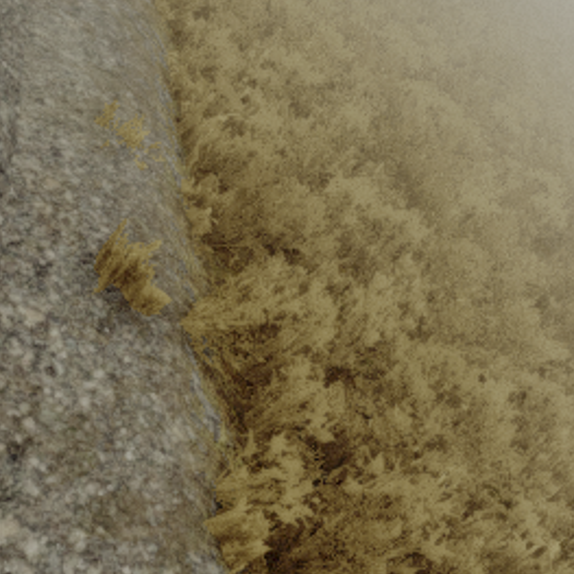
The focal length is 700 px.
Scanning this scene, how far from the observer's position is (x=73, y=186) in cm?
390

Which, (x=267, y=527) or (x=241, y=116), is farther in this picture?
(x=241, y=116)

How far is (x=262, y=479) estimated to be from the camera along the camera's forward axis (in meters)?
3.30

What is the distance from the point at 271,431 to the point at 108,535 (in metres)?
1.46

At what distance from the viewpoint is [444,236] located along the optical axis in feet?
22.8

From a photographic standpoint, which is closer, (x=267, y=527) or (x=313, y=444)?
(x=267, y=527)

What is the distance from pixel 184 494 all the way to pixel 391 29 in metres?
9.73

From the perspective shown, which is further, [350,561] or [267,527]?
[350,561]

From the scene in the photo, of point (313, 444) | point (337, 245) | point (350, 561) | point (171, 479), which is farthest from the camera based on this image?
point (337, 245)

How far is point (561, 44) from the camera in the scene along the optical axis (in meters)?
21.4

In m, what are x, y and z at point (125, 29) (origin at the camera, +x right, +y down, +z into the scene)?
(-1.36, -2.17, 5.74)

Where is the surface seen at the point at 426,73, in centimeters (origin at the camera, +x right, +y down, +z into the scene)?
(224, -347, 1121)

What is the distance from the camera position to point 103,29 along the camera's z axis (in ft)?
17.9

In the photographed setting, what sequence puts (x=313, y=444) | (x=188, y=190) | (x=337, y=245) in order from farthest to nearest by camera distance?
(x=337, y=245), (x=188, y=190), (x=313, y=444)

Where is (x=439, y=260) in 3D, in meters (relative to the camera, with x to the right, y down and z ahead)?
(1.36, -0.25, 6.28)

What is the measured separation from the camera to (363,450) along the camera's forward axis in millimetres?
4011

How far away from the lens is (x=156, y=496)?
2875mm

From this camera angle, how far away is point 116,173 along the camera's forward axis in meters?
4.24

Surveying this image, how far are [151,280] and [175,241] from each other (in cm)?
57

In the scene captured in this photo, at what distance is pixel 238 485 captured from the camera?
323 centimetres

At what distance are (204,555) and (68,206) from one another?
1963mm

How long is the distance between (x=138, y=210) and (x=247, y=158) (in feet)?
5.94

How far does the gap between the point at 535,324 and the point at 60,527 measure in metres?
4.79
